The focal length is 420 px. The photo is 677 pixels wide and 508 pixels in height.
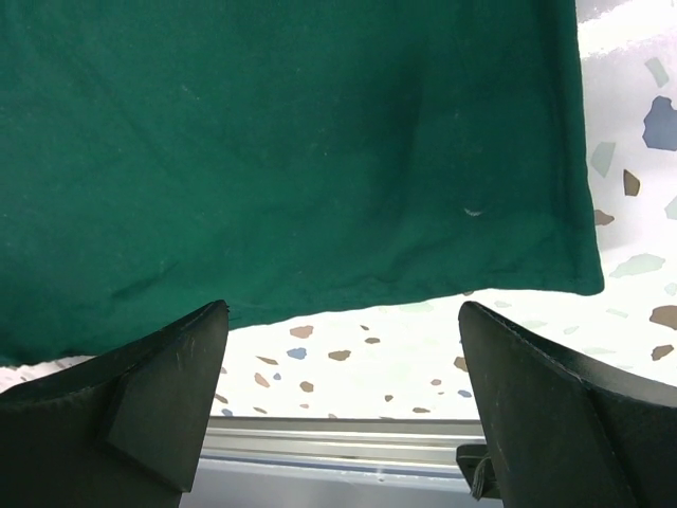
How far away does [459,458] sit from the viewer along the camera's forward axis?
0.315 metres

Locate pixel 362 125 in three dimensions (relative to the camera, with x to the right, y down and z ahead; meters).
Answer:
(0.006, -0.055, 0.169)

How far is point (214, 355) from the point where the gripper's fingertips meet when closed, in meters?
0.046

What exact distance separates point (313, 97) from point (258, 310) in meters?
0.145

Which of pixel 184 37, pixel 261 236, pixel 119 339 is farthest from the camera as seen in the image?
pixel 119 339

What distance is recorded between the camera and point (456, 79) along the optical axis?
0.489ft

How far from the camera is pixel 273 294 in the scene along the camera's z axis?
25.2 cm

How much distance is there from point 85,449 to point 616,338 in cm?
23.0

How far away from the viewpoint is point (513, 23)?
0.443 feet

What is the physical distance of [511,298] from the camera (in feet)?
0.694

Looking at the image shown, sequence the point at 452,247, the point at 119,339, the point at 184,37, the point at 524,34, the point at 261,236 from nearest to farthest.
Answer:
the point at 524,34
the point at 184,37
the point at 452,247
the point at 261,236
the point at 119,339

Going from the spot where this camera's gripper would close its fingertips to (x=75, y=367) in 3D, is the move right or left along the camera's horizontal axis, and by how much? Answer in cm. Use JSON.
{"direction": "left", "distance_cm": 5.7}

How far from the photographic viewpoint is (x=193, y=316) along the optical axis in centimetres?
12.5

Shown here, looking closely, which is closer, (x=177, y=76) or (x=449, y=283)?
(x=177, y=76)

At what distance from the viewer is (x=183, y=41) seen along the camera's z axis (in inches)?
6.44

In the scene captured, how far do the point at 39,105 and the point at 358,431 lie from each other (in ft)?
1.013

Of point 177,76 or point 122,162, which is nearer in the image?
point 177,76

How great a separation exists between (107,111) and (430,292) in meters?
0.181

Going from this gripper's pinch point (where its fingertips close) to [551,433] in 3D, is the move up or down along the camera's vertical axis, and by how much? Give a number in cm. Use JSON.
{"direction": "down", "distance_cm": 1.7}

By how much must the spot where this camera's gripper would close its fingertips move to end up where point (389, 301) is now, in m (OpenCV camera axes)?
(0.025, 0.004, 0.081)

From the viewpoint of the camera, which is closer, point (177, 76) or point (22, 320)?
point (177, 76)

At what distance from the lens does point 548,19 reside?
0.132 metres

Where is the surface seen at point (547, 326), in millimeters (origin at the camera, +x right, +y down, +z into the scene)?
(105, 35, 217)

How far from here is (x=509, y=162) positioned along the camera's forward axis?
164mm

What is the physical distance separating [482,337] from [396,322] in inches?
4.85

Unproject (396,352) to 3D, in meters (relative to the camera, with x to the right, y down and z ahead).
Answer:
(0.031, 0.059, 0.266)

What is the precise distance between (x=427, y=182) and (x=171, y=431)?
0.132 meters
